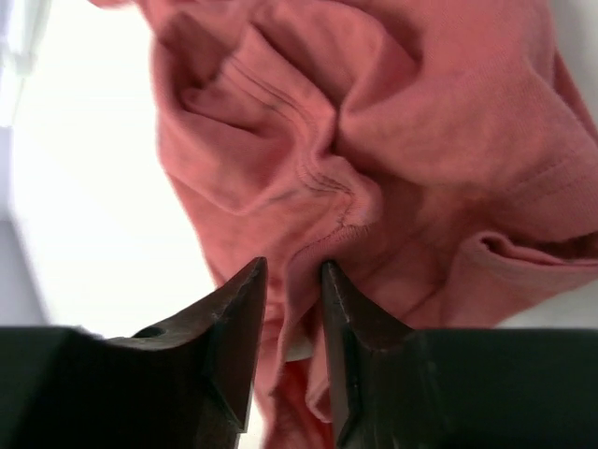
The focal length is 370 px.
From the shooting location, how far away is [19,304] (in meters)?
0.78

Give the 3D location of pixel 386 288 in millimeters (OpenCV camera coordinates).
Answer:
(31, 26, 146)

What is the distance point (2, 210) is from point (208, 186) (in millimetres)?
936

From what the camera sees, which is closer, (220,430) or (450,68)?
(220,430)

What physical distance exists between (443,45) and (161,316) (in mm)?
337

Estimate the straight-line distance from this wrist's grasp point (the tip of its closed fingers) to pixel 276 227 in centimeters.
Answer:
1.9

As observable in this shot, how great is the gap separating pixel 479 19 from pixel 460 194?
5.3cm

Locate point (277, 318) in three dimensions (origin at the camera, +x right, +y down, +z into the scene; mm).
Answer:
(-14, 45, 170)

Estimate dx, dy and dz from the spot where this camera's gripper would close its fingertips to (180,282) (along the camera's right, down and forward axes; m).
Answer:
(-0.103, 0.034, 0.166)

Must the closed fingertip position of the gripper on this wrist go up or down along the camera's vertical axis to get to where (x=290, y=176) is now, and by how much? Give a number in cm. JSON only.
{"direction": "up", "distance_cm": 3.6}

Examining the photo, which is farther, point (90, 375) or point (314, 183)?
point (314, 183)

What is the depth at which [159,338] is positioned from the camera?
7.0 centimetres

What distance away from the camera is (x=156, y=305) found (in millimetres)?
359

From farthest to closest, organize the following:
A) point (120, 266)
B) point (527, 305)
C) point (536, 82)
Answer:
1. point (120, 266)
2. point (527, 305)
3. point (536, 82)

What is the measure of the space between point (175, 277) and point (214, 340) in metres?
0.27

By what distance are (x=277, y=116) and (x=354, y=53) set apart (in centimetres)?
3.7

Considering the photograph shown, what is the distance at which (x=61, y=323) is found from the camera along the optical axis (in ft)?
2.21

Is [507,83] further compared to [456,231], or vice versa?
[456,231]

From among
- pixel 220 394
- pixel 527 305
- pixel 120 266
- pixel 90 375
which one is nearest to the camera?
pixel 90 375

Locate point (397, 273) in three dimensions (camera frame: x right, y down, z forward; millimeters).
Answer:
(35, 20, 143)

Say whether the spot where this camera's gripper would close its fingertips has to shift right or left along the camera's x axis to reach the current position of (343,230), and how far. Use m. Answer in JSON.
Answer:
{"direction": "right", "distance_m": 0.019}

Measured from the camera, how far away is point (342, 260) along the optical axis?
144mm

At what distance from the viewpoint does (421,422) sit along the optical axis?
0.03m

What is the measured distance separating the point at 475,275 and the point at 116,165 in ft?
1.18

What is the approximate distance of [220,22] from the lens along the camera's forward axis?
0.460ft

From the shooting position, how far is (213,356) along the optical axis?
0.225ft

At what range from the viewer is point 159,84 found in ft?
0.45
